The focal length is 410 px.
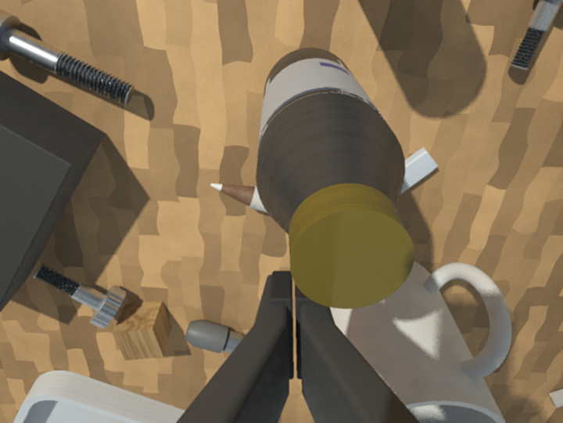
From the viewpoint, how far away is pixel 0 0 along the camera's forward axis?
0.20 meters

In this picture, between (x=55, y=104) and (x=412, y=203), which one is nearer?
(x=55, y=104)

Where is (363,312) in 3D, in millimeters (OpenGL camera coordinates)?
(50, -61, -248)

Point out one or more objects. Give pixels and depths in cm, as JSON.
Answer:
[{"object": "cube", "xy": [142, 330], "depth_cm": 28.0}, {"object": "mug", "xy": [432, 345], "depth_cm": 21.8}, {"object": "bolt", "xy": [59, 61], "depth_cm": 20.2}, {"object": "plug", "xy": [417, 168], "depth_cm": 24.3}, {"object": "bottle", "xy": [332, 167], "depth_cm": 11.1}]

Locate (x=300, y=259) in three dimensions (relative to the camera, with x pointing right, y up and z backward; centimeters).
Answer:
(0.5, -1.2, -9.9)

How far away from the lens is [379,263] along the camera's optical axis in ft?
0.33

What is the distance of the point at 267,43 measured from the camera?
0.21 metres

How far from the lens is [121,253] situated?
0.28 m

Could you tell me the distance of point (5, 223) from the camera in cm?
21.4

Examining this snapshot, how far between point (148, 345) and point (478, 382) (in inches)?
8.24

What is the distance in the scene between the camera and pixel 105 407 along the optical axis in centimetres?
33.5

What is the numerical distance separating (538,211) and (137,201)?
0.26 m

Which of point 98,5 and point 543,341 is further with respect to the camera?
point 543,341

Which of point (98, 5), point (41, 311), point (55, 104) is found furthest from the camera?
point (41, 311)

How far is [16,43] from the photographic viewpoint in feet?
0.65

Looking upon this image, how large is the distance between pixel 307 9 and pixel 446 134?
106 mm

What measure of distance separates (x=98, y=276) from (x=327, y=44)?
218 mm

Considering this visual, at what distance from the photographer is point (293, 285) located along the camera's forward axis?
11.73 inches
